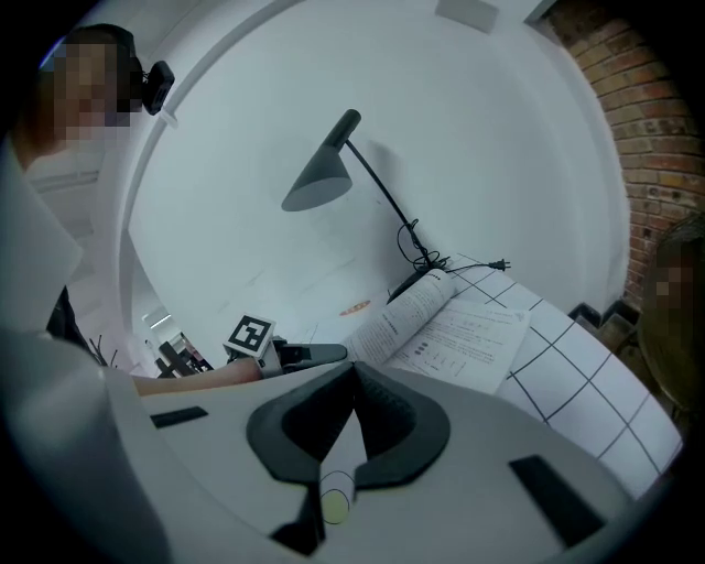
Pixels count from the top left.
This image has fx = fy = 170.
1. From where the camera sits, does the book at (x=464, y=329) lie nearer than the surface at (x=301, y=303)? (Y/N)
Y.
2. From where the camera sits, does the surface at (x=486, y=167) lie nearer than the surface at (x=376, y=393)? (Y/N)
N.
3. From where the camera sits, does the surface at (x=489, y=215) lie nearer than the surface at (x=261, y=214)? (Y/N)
Y.
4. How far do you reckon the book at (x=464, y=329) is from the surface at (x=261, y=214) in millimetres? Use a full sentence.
The vector from the book at (x=464, y=329) to the surface at (x=261, y=214) has a length of 670 millimetres.
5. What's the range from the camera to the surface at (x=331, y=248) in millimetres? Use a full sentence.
The surface at (x=331, y=248) has a depth from the camera of 544 millimetres.
